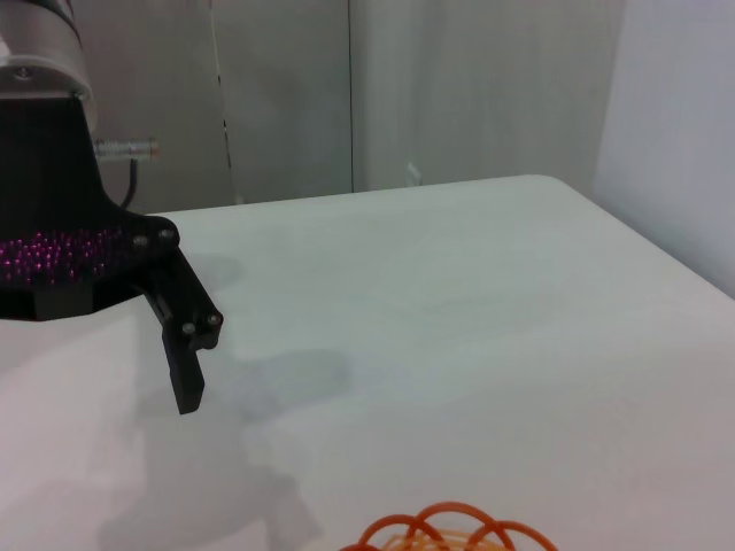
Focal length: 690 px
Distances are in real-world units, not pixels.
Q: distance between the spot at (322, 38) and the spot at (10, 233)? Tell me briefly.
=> I get 137.5 centimeters.
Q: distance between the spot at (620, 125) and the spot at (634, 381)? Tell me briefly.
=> I get 33.1 centimeters.
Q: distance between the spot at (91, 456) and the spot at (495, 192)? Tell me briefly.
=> I get 48.0 centimeters.
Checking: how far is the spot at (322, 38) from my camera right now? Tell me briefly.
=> About 152.3 centimeters from the camera.
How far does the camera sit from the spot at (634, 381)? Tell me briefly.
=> Looks like 46.4 centimeters.
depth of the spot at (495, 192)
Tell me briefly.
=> Roughly 73.4 centimeters.
